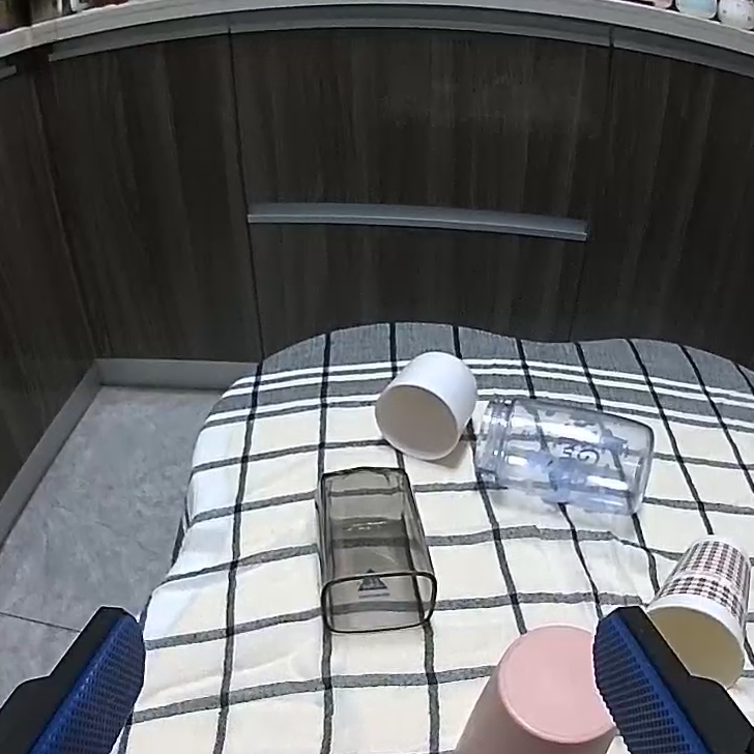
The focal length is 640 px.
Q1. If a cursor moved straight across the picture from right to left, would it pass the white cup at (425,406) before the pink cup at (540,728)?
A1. No

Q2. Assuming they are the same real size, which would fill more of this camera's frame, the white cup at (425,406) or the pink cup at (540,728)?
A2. The pink cup

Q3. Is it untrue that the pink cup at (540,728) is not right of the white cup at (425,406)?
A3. Yes

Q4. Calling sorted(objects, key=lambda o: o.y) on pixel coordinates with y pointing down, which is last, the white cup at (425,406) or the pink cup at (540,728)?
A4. The pink cup

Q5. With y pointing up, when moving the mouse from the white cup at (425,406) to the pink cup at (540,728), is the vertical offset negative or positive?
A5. Negative

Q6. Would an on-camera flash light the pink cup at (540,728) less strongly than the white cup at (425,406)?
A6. No

